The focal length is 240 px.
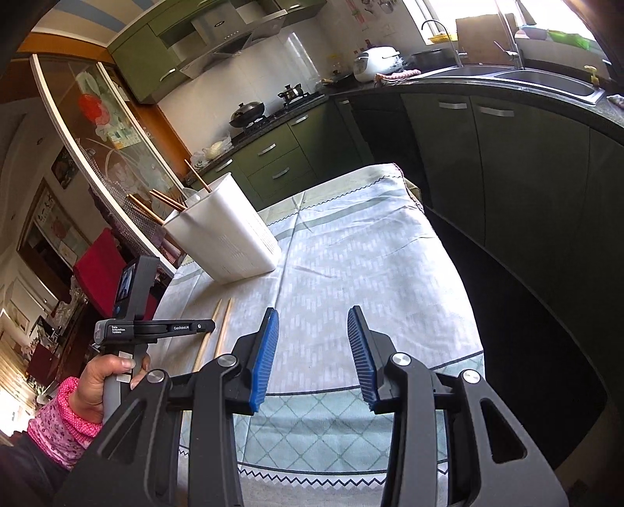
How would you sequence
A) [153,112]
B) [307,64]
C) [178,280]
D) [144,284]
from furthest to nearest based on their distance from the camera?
[307,64], [153,112], [178,280], [144,284]

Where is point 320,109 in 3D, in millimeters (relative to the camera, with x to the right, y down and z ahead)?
(75, -1083, 1525)

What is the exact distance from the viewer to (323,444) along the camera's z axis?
0.528ft

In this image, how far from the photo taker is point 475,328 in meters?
0.172

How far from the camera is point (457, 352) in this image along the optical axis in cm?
16.5

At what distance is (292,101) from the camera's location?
5.589ft

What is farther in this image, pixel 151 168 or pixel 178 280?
pixel 151 168

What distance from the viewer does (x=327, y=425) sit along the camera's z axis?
0.173 meters

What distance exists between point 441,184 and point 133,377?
1.210 metres

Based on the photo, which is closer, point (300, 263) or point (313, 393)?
point (313, 393)

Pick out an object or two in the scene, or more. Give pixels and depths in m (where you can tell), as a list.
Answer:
- glass sliding door (97, 136)
- holder (226, 238): 0.329 m
- red chair (97, 268)
- pale patterned cloth (351, 257): 0.312 m

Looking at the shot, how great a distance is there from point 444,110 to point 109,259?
1623mm

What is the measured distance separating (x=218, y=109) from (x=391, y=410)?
236.9 centimetres

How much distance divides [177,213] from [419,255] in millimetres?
378

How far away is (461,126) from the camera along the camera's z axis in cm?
59.1

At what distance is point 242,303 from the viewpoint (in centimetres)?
35.3

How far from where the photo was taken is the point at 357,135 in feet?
5.138

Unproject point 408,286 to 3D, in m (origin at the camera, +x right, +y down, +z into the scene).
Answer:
(0.104, 0.030, 0.237)
